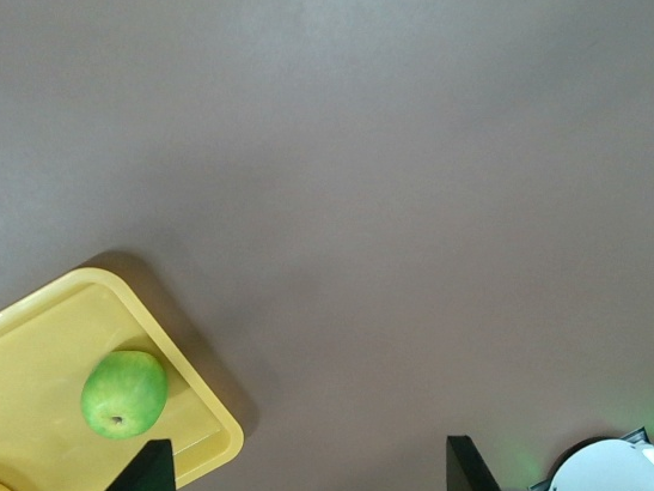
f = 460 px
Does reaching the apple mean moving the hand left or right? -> Left
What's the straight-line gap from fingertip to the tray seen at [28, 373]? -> 43.1 cm
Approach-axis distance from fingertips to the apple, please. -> 25.2 cm
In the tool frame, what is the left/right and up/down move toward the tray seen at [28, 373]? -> Left by 30.4 cm and down by 7.2 cm
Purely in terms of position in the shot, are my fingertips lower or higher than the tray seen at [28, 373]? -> Lower
